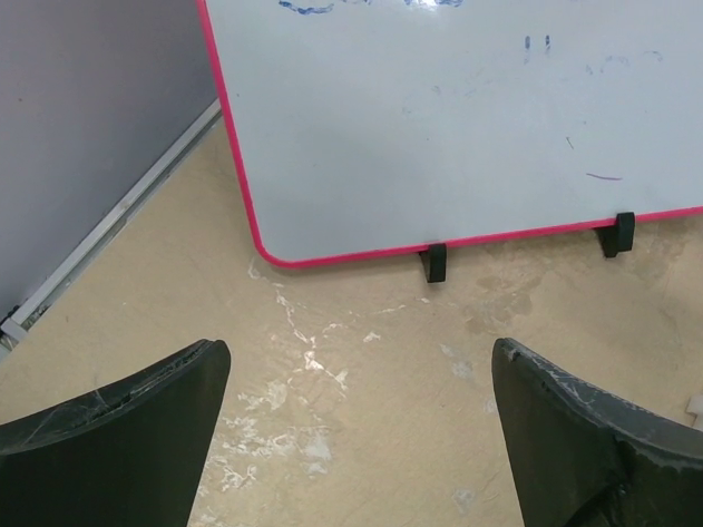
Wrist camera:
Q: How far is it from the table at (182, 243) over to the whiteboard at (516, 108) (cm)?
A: Best guess: 27.5 cm.
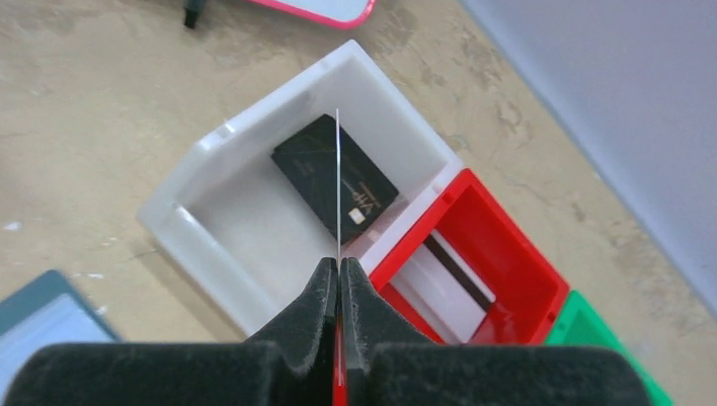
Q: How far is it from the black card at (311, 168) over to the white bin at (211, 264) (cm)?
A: Best guess: 11.2 cm.
